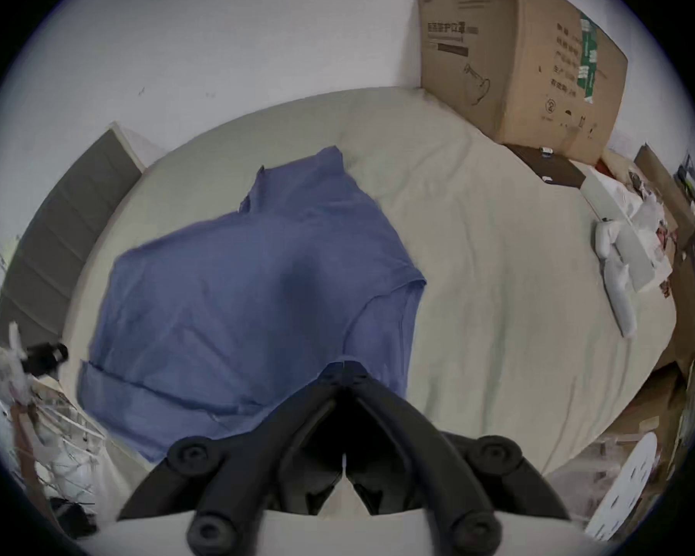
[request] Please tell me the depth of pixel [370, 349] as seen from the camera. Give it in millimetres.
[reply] 203
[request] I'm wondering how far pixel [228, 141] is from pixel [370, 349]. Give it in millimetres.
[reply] 774
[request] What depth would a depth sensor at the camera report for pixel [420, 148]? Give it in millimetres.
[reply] 382
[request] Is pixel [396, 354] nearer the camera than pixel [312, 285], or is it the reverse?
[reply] pixel [396, 354]
